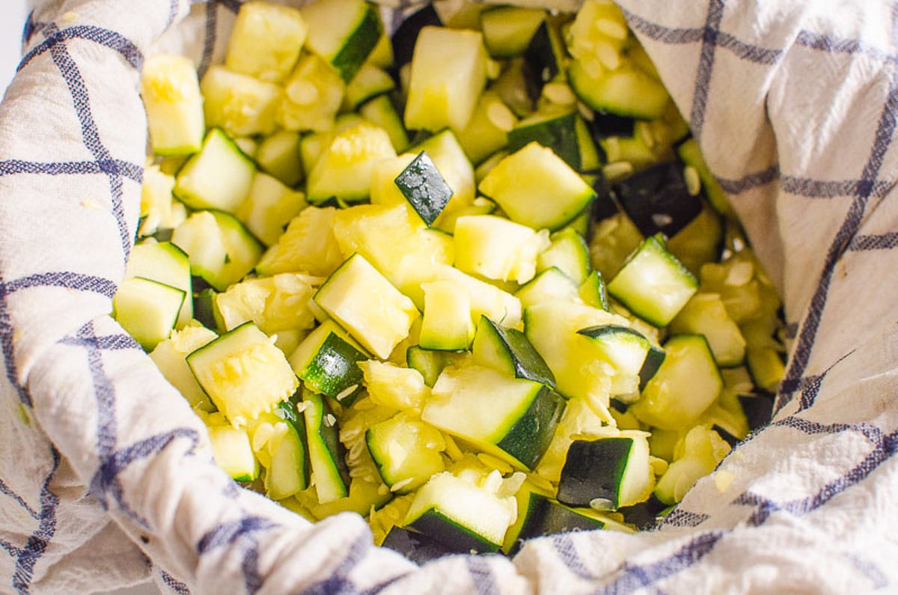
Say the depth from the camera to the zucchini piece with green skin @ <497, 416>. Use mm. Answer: 252 mm.
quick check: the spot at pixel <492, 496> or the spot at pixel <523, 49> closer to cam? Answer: The spot at pixel <492, 496> is closer to the camera.
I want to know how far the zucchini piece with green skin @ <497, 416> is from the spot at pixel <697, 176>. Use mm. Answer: Roughly 92 mm in a straight line.
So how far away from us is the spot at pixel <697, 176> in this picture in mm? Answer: Close to 310 mm.
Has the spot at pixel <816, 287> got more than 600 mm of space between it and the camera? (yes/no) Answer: No.
